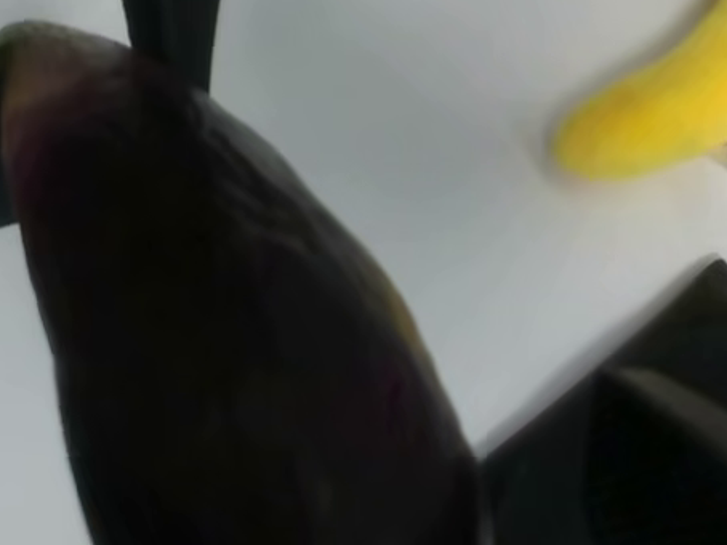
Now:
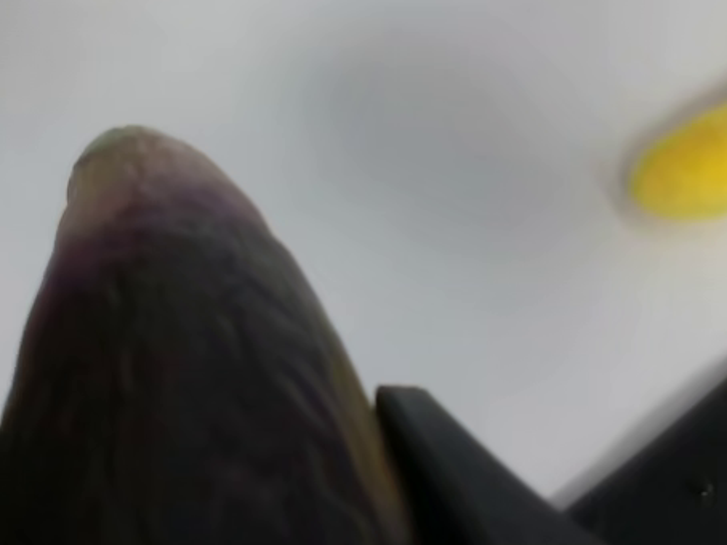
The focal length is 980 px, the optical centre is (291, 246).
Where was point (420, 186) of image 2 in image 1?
[356, 148]
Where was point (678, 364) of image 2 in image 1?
[597, 316]
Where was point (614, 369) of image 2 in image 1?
[537, 321]
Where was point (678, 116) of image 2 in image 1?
[599, 82]
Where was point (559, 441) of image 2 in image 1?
[486, 389]
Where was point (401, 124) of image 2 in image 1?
[338, 87]
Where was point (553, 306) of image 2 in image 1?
[481, 262]
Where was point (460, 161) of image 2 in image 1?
[394, 123]
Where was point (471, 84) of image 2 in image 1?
[405, 50]
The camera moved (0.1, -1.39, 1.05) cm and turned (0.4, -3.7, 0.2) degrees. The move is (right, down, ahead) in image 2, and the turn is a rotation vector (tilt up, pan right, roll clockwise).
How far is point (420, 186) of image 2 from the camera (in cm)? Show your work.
Match in image 1: (356, 148)
Lens distortion: small
With the camera's turn undone = (356, 148) rotated by (-0.4, 3.7, -0.2) degrees = (420, 154)
Disparity in y = 154 - 186 = -32 px
Pixels from centre = 154 - 246 = -92 px
Depth = (focal length × move down - pixels from centre × move ahead) / disparity = (980 × (-1.39) - (-92) × 1.05) / (-32) = (-1362.2 - (-96.6)) / (-32) = -1265.6 / (-32) = 39.5 cm
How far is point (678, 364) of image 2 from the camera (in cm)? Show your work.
Match in image 1: (597, 316)
Lens distortion: small
With the camera's turn undone = (597, 316) rotated by (-0.4, 3.7, -0.2) degrees = (668, 323)
Disparity in y = 323 - 364 = -41 px
Pixels from centre = 323 - 246 = 77 px
Depth = (focal length × move down - pixels from centre × move ahead) / disparity = (980 × (-1.39) - 77 × 1.05) / (-41) = (-1362.2 - 80.85) / (-41) = -1443.05 / (-41) = 35.2 cm
